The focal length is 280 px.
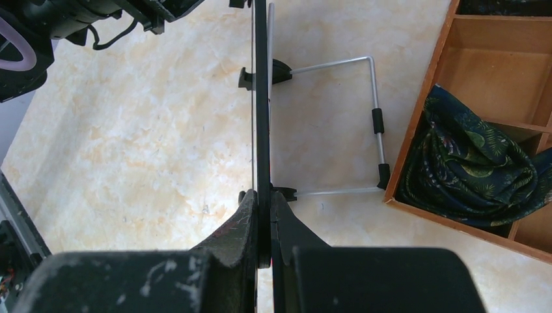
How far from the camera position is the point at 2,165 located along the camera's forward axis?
0.713m

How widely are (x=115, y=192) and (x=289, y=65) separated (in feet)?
1.197

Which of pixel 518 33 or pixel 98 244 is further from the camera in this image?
pixel 98 244

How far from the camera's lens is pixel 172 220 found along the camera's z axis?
410mm

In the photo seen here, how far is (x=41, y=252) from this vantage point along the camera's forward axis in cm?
55.1

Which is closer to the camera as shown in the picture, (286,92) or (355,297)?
(355,297)

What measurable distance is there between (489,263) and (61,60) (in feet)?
2.908

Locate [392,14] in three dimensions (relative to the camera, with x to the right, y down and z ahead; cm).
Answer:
(13.2, -16.2, 31.5)

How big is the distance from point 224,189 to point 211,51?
21.9 centimetres

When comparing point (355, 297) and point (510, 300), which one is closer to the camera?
point (355, 297)

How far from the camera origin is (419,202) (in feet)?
0.760

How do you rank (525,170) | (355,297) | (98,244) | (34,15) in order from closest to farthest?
(355,297) < (525,170) < (34,15) < (98,244)

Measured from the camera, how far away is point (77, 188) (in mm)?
539

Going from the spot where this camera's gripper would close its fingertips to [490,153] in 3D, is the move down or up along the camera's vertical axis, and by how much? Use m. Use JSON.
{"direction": "up", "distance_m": 0.024}

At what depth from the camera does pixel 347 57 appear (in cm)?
33.0

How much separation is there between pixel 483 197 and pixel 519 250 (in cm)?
4.4

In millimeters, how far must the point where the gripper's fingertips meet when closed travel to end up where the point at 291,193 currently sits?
178

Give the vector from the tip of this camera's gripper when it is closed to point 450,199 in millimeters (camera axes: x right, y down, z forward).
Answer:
(136, 10, 63)

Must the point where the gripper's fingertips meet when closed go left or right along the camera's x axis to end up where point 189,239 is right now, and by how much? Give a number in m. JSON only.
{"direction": "left", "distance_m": 0.115}

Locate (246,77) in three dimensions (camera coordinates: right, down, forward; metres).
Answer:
(-0.040, -0.109, 0.378)

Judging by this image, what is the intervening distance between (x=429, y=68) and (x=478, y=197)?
11.5 centimetres

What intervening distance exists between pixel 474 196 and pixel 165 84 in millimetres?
457

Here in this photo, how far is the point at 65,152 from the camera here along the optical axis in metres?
0.584

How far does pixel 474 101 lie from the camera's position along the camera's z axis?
25.9 centimetres

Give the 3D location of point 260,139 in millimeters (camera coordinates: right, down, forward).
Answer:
(-7, -8, 122)

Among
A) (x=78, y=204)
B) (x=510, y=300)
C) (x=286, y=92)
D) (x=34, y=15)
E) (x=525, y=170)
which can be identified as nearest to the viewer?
(x=525, y=170)

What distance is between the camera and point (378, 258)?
3.4 centimetres
